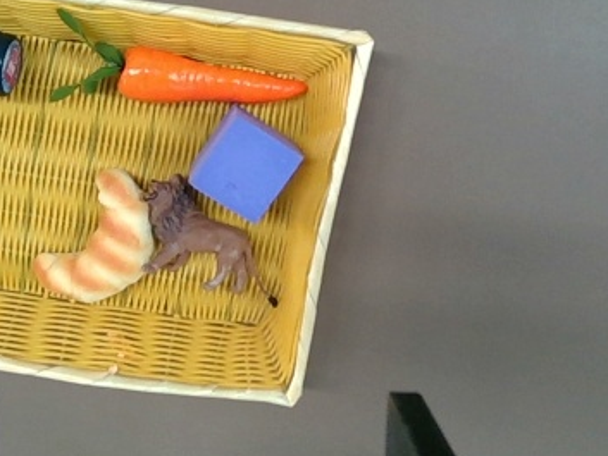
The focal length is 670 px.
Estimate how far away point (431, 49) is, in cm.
53.4
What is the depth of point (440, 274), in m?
0.57
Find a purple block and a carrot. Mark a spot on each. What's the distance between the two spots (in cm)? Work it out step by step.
Purple block: pixel (247, 160), depth ≈ 48.7 cm
Carrot: pixel (152, 74), depth ≈ 50.1 cm
Gap across the image ≈ 9.6 cm
Depth gap = 50.1 − 48.7 = 1.4 cm
Distance = √(gap across the image² + depth gap²) = √(9.6² + 1.4²) = 9.7 cm
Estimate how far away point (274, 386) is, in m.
0.52
